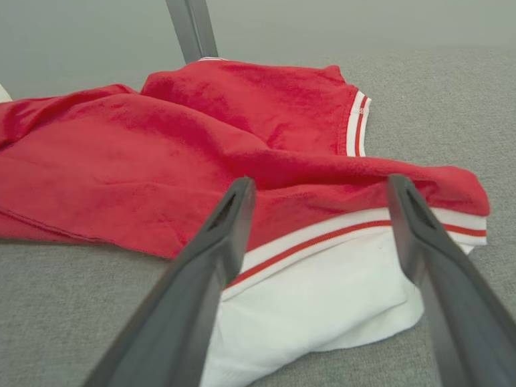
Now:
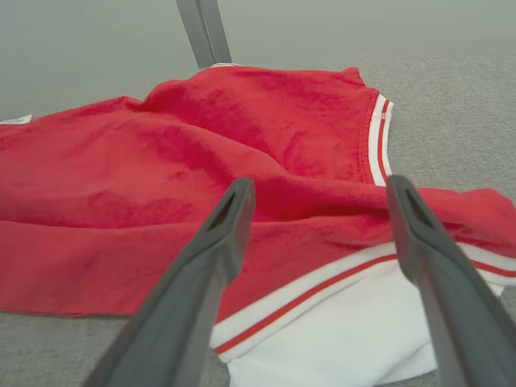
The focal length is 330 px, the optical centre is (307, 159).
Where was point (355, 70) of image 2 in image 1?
[336, 68]
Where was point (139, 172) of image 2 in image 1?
[127, 159]
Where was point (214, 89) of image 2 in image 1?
[201, 81]
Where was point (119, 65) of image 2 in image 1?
[106, 60]
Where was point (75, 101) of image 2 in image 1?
[62, 92]
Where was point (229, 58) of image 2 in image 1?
[215, 51]
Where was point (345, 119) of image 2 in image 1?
[326, 113]
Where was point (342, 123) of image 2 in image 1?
[322, 116]
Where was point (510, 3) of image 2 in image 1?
[490, 9]
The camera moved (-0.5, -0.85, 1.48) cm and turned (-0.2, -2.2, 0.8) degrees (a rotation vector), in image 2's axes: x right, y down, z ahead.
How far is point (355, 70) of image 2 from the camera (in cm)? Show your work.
Match in image 1: (336, 68)
Lens distortion: small
Without the rotation = (336, 68) rotated by (0.2, 2.2, -0.8) degrees = (348, 66)
Disparity in x = 348 - 355 = -7 px, too small to triangulate
Depth ≈ 28.9 cm
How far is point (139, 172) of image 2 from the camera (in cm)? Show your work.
Match in image 1: (127, 159)
Lens distortion: small
Without the rotation = (127, 159) rotated by (0.2, 2.2, -0.8) degrees = (143, 160)
Disparity in y = 160 - 172 = -12 px
Pixels from centre = 160 - 159 = 1 px
Depth = (focal length · move down - pixels from centre · move ahead) / disparity = (330 · (-0.85) - 1 · 1.48) / (-12) = (-280.5 - 1.48) / (-12) = -281.98 / (-12) = 23.5 cm
